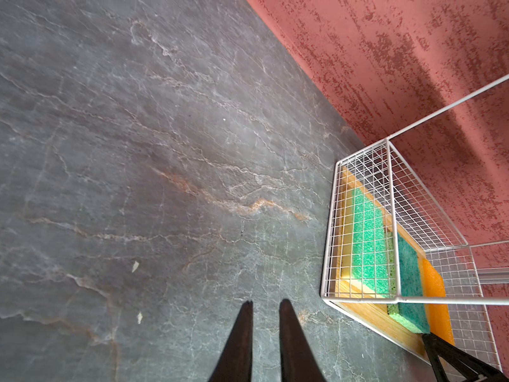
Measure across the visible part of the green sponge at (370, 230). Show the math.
True size ≈ 11.2 cm
Endpoints: (370, 200), (370, 288)
Apparent size = 288 - 200 = 88 px
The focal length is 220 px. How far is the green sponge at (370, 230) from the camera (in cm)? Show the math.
Depth = focal length × true size / apparent size = 220 × 11.2 / 88 = 28.0 cm
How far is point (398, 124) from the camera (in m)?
0.431
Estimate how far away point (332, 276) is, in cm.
24.2
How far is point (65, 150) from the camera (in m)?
0.136
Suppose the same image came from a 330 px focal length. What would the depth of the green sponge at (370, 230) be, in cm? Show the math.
Depth = focal length × true size / apparent size = 330 × 11.2 / 88 = 42.0 cm
